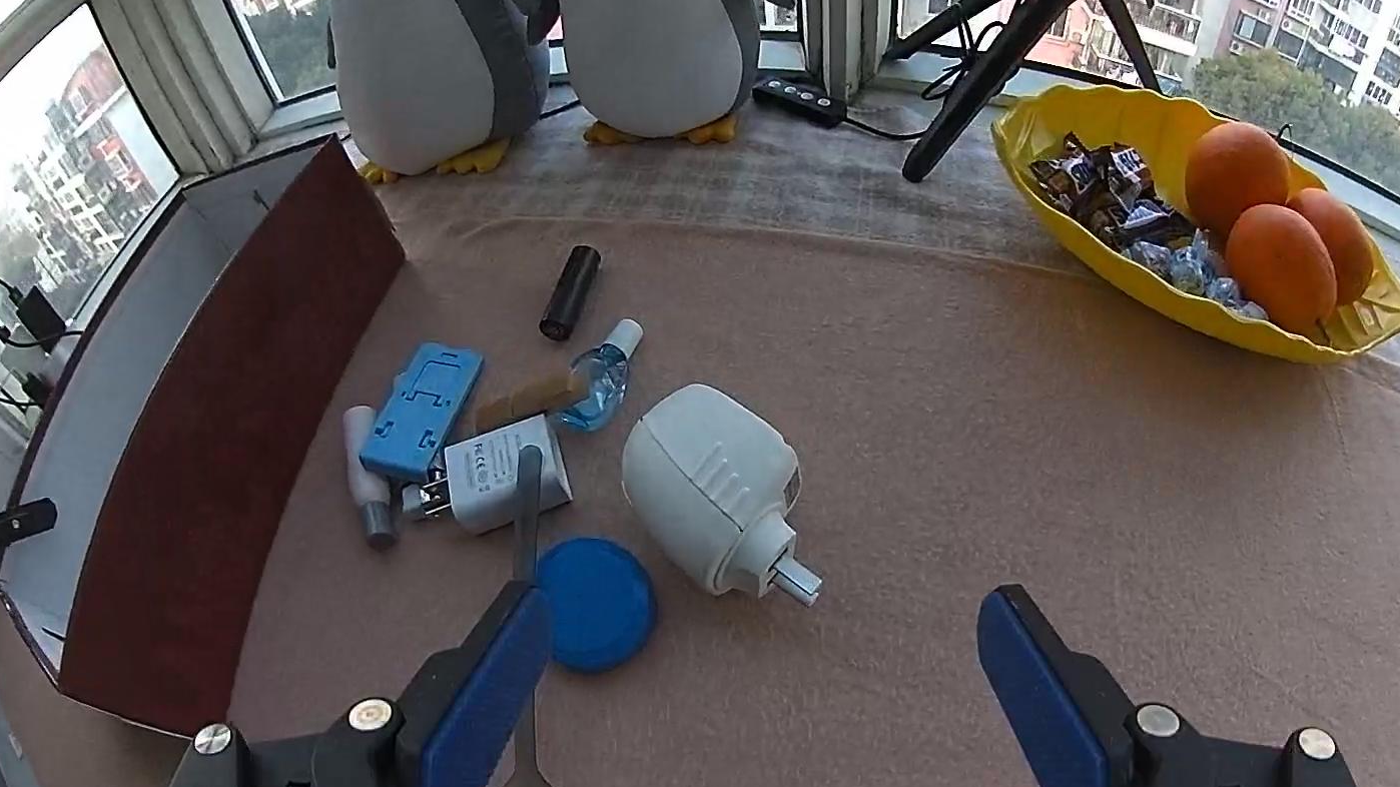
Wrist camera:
If the photo is revealed on screen with a downward wipe, which of the black cylinder at column 567, row 303 or the white charger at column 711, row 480 shows up first?
Answer:
The black cylinder.
If you ran np.fliplr on the photo, which side would the yellow bowl at column 1162, row 127 appear on, left or right?
Answer:
Left.
If you ran np.flipud on the photo, which side would the yellow bowl at column 1162, row 127 appear on, right or left?
Answer:
Right.
Suppose the gripper picks items starting from the bottom of the frame and working up. Which of the white charger or the black cylinder at column 567, row 303 does it pick second?
Answer:
The black cylinder.
In a nearest-first ordering of the black cylinder at column 567, row 303 and the white charger by distance from the camera, would placing the white charger first be correct or wrong?
Answer:
Correct.
A list sorted from nearest to farthest from the camera puts the black cylinder at column 567, row 303 before the white charger. Is that order correct or wrong?
Answer:
Wrong.
